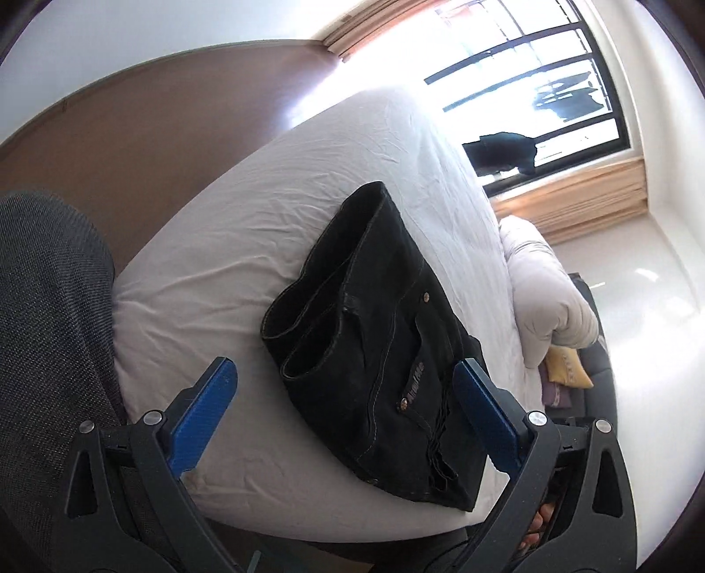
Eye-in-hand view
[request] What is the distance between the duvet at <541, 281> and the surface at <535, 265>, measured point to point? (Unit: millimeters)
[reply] Roughly 158 millimeters.
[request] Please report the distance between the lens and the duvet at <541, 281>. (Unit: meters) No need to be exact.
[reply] About 1.15 meters.
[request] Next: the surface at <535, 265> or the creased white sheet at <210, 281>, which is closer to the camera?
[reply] The creased white sheet at <210, 281> is the nearer one.
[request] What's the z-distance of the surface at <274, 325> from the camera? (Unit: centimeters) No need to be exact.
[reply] Depth: 19 centimeters.
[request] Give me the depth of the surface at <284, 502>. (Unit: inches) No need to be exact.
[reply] Maybe 6 inches.
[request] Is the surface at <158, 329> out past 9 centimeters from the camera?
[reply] yes
